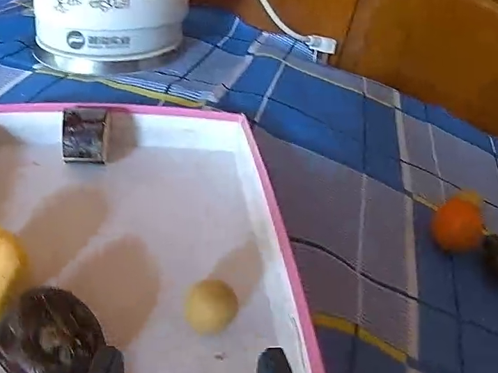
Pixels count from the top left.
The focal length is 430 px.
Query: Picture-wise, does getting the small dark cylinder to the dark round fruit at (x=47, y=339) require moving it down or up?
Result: down
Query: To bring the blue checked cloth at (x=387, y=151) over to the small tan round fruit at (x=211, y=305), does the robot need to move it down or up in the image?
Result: down
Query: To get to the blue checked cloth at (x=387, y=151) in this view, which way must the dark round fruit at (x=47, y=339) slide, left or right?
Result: right
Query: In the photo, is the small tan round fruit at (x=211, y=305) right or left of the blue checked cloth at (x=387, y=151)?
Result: left
